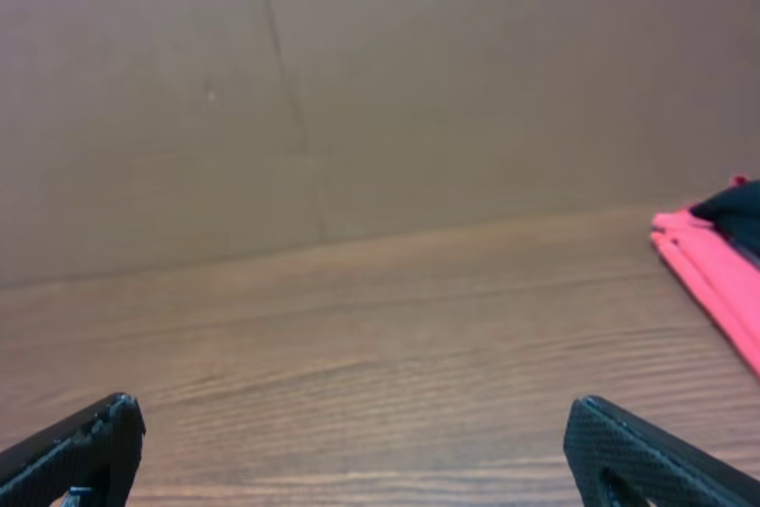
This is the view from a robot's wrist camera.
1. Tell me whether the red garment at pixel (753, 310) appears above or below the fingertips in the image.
The red garment at pixel (753, 310) appears above the fingertips in the image.
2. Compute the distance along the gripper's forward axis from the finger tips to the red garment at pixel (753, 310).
25.6 centimetres in the pointing direction.
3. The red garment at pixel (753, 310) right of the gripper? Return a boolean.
true
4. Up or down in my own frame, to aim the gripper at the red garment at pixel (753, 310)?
Go down.
